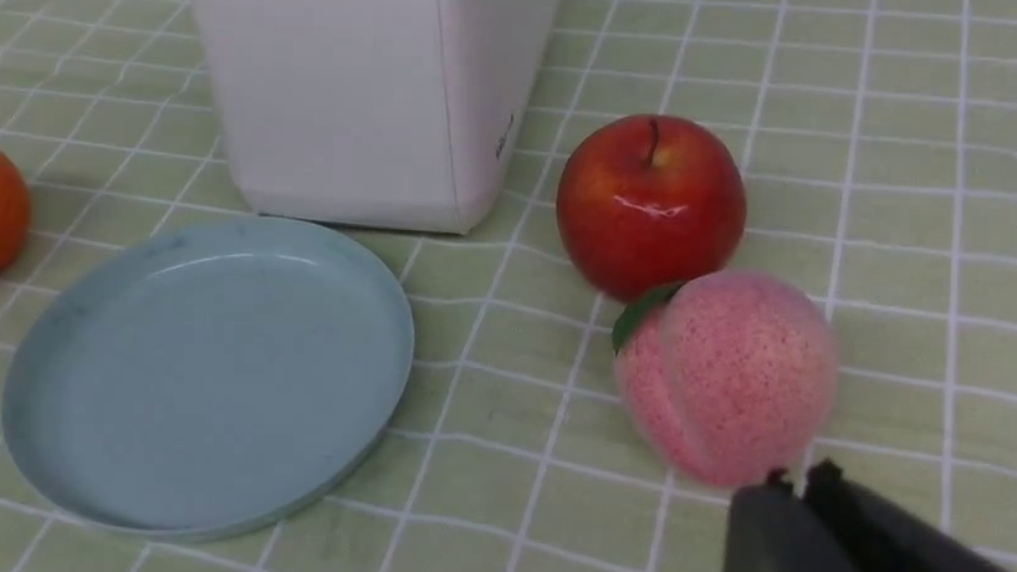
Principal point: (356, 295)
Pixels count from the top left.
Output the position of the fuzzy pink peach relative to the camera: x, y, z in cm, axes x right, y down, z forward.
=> (13.3, 2.1, 40.5)
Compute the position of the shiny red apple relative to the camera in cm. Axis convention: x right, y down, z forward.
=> (12.3, -3.9, 47.2)
